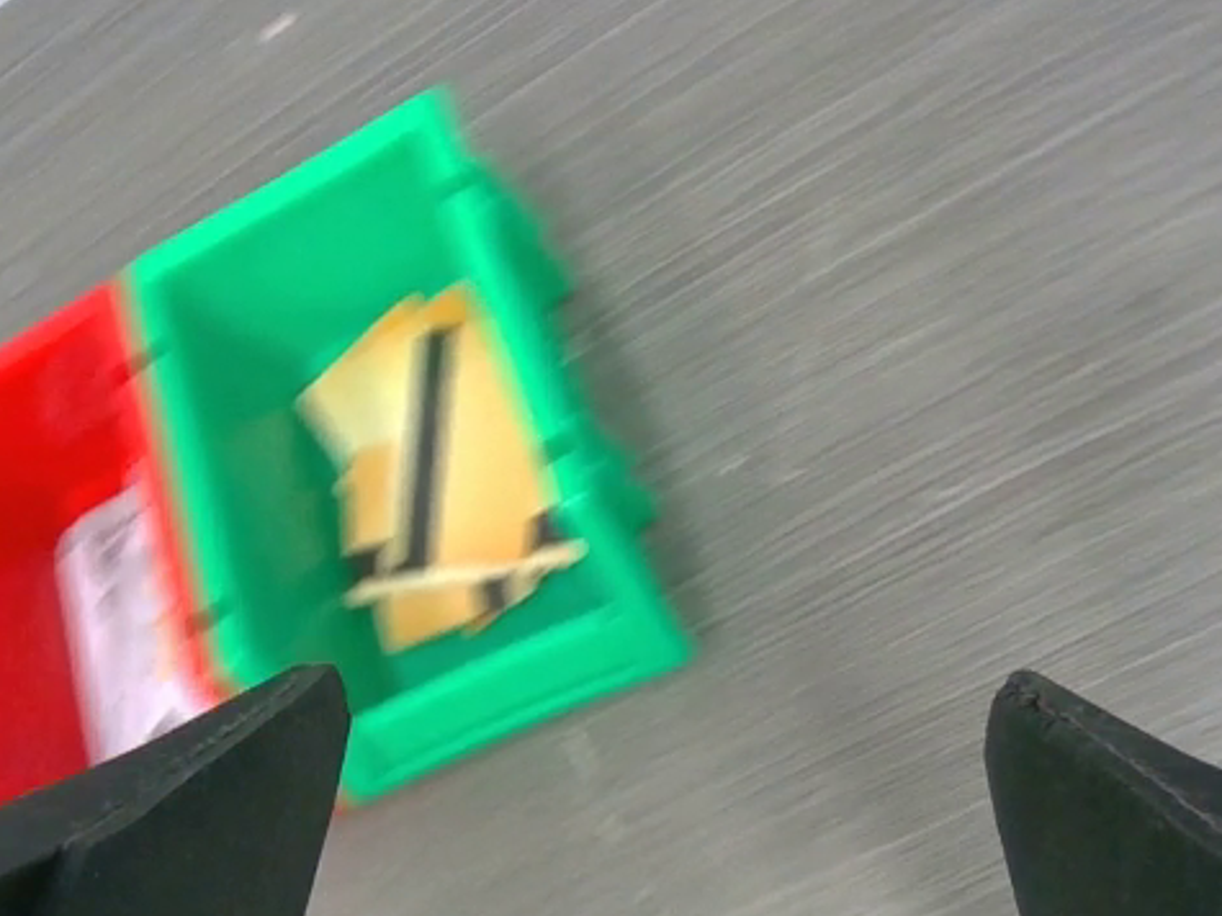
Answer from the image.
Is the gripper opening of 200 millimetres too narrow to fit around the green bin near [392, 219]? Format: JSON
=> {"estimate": false}
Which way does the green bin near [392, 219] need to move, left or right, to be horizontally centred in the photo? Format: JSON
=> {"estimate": "right"}
